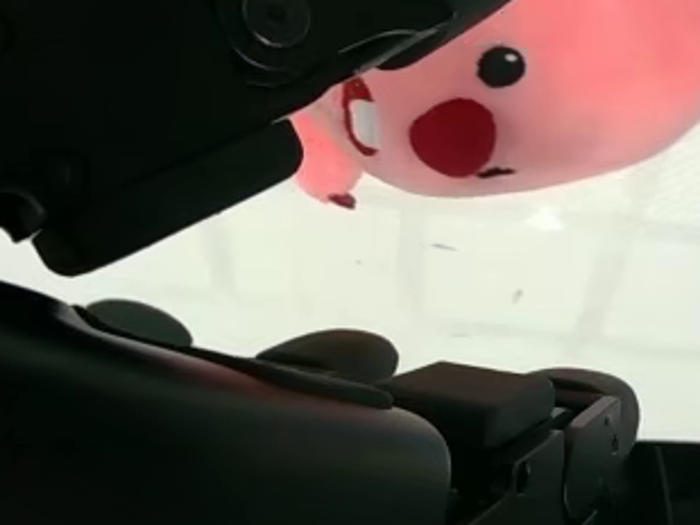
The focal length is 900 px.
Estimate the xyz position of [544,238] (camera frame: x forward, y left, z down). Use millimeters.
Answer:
(381, -84, -10)

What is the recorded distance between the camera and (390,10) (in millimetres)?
95

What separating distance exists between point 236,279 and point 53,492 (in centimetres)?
38.3

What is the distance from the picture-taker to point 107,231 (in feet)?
0.27

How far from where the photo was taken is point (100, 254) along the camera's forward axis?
8.4 centimetres

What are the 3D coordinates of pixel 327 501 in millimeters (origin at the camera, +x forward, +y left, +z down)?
(76, 2, 20)

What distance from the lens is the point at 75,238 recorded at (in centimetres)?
8.2

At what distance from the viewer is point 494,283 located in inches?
16.22

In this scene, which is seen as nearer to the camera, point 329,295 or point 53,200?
point 53,200

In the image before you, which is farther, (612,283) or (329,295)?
(329,295)

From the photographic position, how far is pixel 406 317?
446mm

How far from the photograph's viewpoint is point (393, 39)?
0.316ft

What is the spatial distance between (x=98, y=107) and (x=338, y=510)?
0.04 metres

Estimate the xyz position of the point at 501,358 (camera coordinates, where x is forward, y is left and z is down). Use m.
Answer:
(0.460, -0.079, 0.050)

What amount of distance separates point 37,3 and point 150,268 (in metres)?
0.38

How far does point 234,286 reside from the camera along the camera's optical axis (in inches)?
17.69

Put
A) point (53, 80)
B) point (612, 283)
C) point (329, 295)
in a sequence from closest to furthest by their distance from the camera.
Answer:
point (53, 80)
point (612, 283)
point (329, 295)

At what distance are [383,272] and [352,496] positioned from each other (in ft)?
1.13

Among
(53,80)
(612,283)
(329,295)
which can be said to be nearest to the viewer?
(53,80)

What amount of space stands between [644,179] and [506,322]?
11.7 cm

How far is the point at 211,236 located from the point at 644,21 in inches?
10.57

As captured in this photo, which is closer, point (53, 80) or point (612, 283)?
point (53, 80)

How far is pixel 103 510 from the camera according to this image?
64mm
